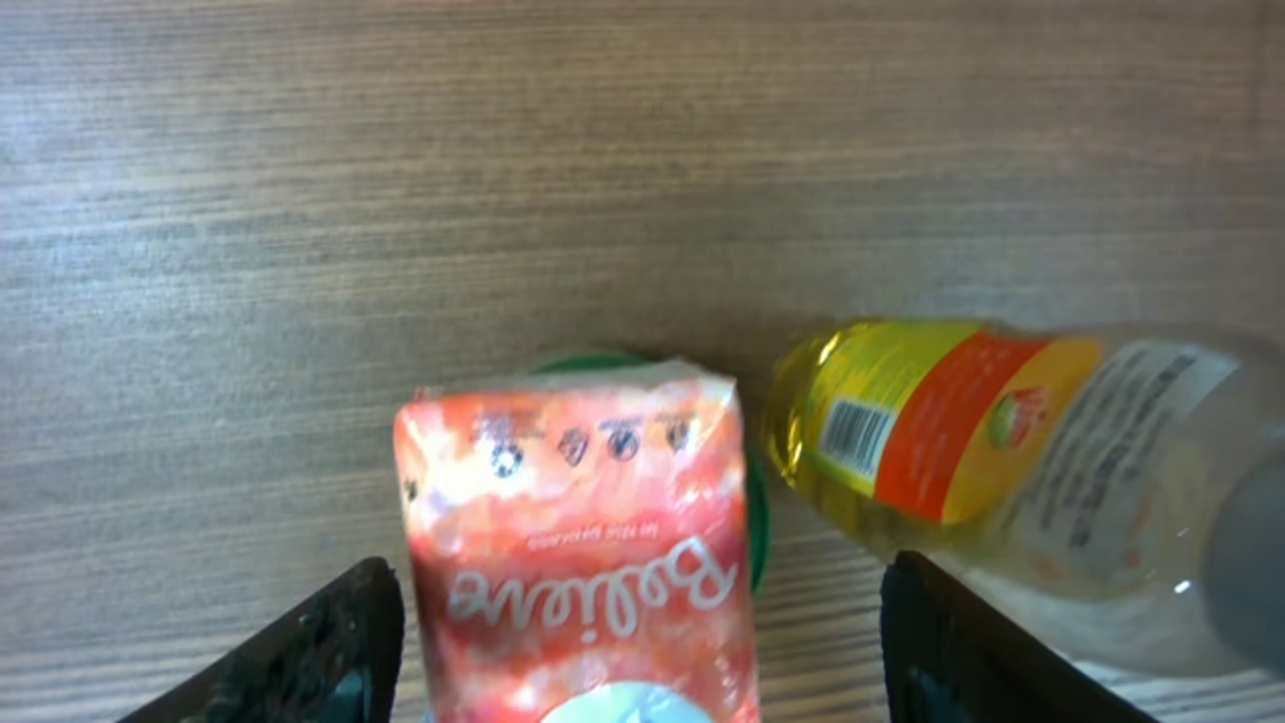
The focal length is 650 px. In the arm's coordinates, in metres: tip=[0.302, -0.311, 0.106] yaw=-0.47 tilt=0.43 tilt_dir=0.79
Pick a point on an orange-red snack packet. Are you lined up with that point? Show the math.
Orange-red snack packet: at (573, 470)
Where the gripper would land: (638, 593)
Gap right in the picture ≈ -0.010 m
Gap up in the picture ≈ 0.019 m
Picture right, in the arm's axes = (cos(yaw), sin(yaw)) = (cos(-0.47), sin(-0.47)) = (0.892, -0.453)
Picture up, in the arm's axes = (-sin(yaw), cos(yaw)) = (0.453, 0.892)
Move = gap right × picture right + gap up × picture up = -0.010 × (0.892, -0.453) + 0.019 × (0.453, 0.892) = (0.000, 0.021) m
New position = tip + move = (0.302, -0.311) + (0.000, 0.021) = (0.302, -0.290) m
Distance to move = √(0.000² + 0.021²) = 0.021 m
Lined up (within 0.02 m)? 0.021 ≥ 0.02, so no
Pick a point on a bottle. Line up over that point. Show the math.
Bottle: at (1051, 458)
Where the gripper would land: (638, 593)
Gap right in the picture ≈ 0.064 m
Gap up in the picture ≈ 0.019 m
Picture right, in the arm's axes = (cos(yaw), sin(yaw)) = (cos(-0.47), sin(-0.47)) = (0.892, -0.453)
Picture up, in the arm's axes = (-sin(yaw), cos(yaw)) = (0.453, 0.892)
Move = gap right × picture right + gap up × picture up = 0.064 × (0.892, -0.453) + 0.019 × (0.453, 0.892) = (0.066, -0.012) m
New position = tip + move = (0.302, -0.311) + (0.066, -0.012) = (0.368, -0.323) m
Distance to move = √(0.066² + (-0.012)²) = 0.067 m
Already lined up (within 0.02 m)? 0.067 ≥ 0.02, so no
